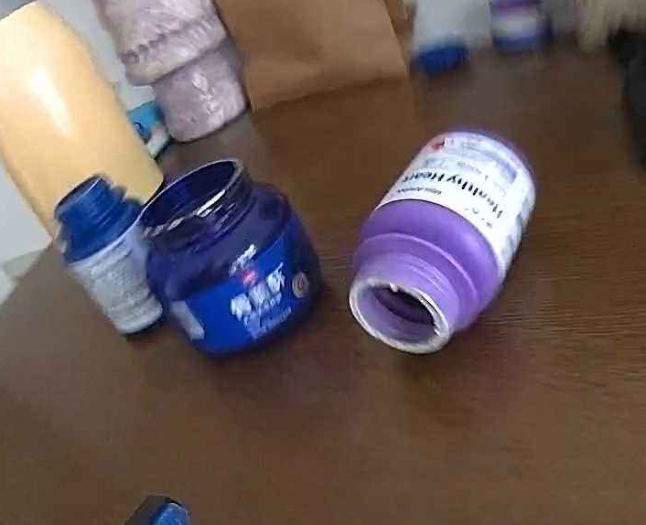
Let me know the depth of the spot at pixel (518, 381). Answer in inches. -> That's 8.3 inches.
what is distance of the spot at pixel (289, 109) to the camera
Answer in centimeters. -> About 61.3 centimeters from the camera.
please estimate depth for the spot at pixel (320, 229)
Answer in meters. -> Its depth is about 0.372 meters.
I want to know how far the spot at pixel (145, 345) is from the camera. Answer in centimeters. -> Roughly 35.4 centimeters.
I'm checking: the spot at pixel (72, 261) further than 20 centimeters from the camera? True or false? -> True.
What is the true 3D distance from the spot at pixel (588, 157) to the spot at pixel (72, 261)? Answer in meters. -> It's about 0.327 meters.
